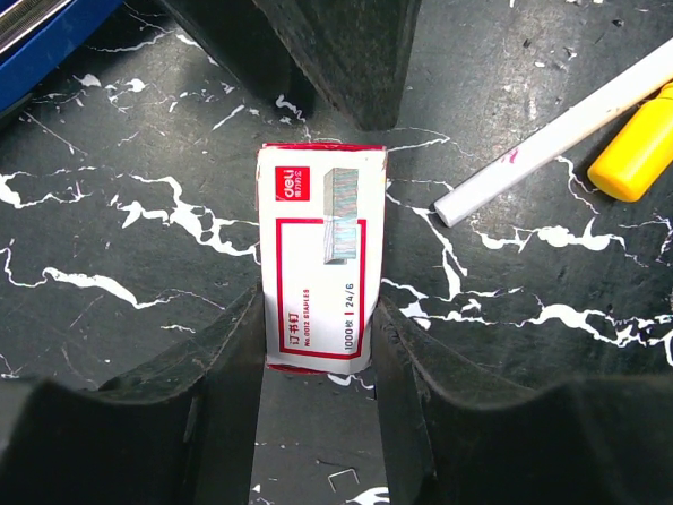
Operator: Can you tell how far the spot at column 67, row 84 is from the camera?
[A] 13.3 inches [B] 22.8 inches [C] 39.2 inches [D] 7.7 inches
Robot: [D] 7.7 inches
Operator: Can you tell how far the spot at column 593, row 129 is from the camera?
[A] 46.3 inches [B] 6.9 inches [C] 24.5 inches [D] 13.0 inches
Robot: [B] 6.9 inches
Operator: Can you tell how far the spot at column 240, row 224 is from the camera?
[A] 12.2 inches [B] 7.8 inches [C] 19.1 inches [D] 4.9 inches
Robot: [B] 7.8 inches
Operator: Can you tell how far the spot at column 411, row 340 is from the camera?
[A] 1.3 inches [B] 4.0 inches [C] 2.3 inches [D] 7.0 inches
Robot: [B] 4.0 inches
